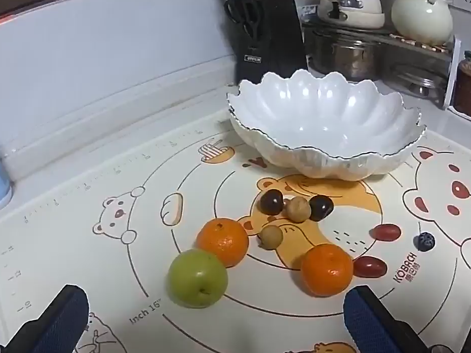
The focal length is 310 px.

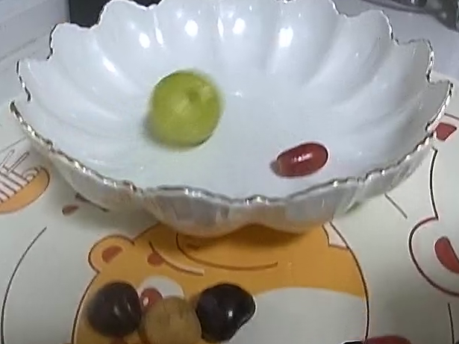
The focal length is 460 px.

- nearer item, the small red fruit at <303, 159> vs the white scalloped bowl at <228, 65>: The small red fruit.
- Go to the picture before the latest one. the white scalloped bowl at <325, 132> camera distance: 18.0 inches.
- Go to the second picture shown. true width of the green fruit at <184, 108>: 1.9 inches.
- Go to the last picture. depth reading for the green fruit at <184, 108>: 11.3 inches.
